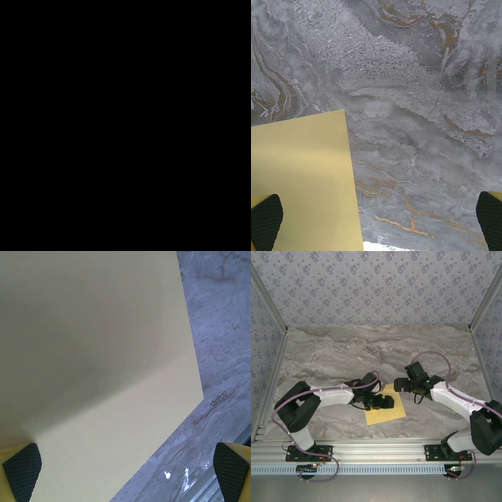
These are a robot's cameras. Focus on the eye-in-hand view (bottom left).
Is the sheet at x=83, y=355 found on the right side of the jaws from the camera's view?
Answer: no
Need the vertical delta between the gripper's pointing axis and the sheet at x=83, y=355 in gripper coordinates. Answer in millimeters.
Answer: I'd say 39 mm up.
Along the direction of approach, how far does the sheet at x=83, y=355 lie ahead of the tips? Answer in millimeters.
Answer: I'd say 21 mm.
